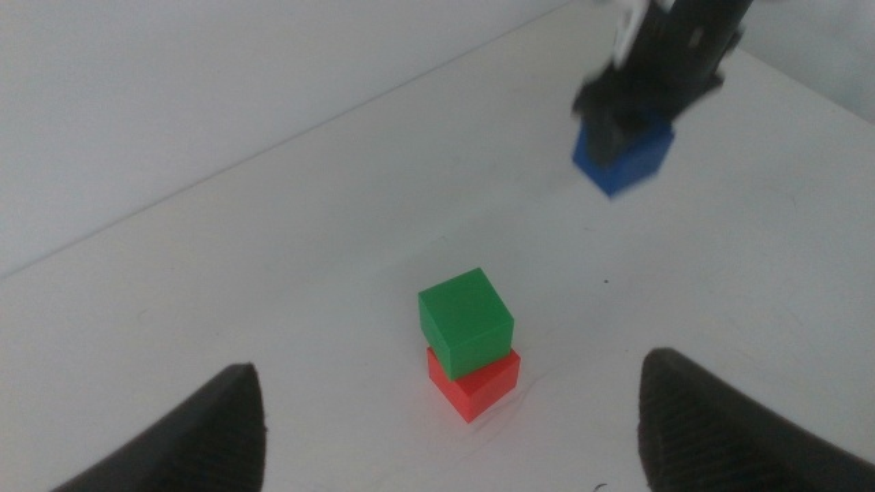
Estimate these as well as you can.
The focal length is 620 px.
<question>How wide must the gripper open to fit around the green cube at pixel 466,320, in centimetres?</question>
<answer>About 6.0 centimetres</answer>
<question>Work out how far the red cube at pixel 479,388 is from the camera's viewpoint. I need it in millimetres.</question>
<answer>About 444 millimetres</answer>
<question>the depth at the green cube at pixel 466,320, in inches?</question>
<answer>About 16.2 inches</answer>
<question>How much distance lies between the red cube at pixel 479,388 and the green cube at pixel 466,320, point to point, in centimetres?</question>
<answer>About 6.3 centimetres</answer>
